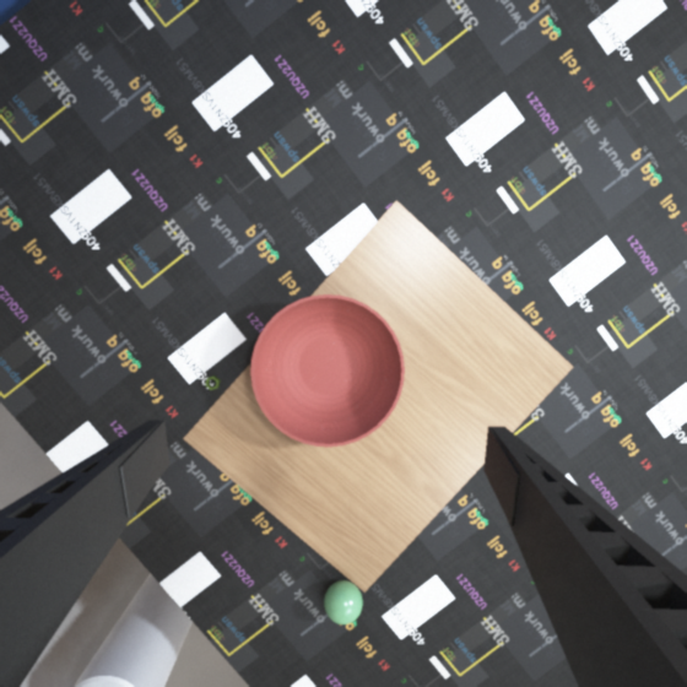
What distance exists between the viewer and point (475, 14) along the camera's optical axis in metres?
0.446

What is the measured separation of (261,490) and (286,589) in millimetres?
115

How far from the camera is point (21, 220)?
446 mm

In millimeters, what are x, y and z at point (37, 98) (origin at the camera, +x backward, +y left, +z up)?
(-438, 302, 242)

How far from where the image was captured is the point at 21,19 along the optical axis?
0.432 metres

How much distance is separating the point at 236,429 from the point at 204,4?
0.427 meters

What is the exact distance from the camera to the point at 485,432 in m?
0.477

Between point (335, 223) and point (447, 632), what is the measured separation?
1.520 ft

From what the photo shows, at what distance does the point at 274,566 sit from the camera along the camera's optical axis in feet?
1.579

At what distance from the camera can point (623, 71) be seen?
456 millimetres

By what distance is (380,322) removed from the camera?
0.420 m

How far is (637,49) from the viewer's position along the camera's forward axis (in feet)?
1.491

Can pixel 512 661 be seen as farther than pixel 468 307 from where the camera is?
Yes

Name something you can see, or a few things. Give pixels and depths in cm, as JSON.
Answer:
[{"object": "nut", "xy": [211, 387], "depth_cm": 46.0}, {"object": "bowl", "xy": [328, 371], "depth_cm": 46.2}, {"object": "ball", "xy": [342, 602], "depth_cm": 44.7}]

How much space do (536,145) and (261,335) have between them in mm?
342

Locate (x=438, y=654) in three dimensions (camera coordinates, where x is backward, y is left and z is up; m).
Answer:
(-0.495, -0.106, -0.347)

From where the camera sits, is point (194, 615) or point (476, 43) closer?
point (476, 43)
